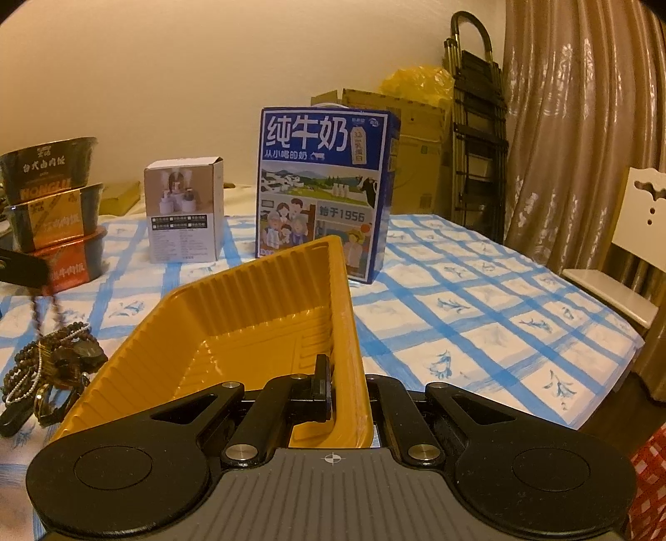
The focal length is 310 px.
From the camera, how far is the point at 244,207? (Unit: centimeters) 95.3 cm
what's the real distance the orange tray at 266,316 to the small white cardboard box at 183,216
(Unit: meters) 0.319 m
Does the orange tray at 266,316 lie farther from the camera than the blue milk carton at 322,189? No
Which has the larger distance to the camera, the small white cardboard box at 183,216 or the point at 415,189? The point at 415,189
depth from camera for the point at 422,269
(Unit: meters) 0.600 m
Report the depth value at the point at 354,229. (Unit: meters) 0.496 m
